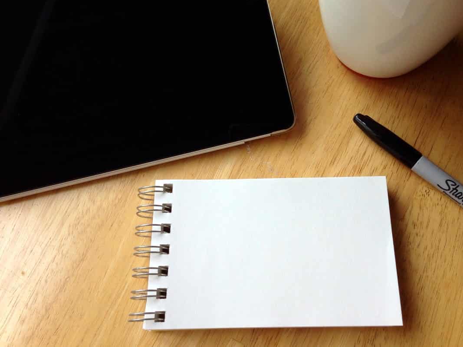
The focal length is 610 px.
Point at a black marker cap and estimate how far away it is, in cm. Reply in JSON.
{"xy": [388, 140], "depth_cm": 35.9}
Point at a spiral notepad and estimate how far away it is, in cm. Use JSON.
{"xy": [267, 253], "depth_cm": 33.9}
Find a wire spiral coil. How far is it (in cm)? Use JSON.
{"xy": [151, 250], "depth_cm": 35.1}
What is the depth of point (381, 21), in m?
0.311
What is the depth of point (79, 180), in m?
0.361
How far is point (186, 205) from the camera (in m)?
0.351
